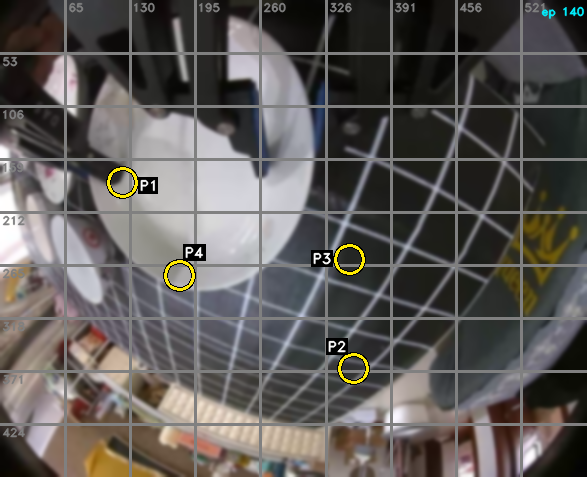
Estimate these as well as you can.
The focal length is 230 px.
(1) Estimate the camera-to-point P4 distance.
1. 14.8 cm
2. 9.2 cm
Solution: 1. 14.8 cm
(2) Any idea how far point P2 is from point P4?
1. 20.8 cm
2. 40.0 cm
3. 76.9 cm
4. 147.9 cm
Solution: 1. 20.8 cm
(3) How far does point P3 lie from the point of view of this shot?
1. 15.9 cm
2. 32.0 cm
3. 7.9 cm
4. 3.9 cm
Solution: 1. 15.9 cm
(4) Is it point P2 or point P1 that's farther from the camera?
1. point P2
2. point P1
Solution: 1. point P2
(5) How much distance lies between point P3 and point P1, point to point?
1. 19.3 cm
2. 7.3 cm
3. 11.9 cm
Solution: 1. 19.3 cm
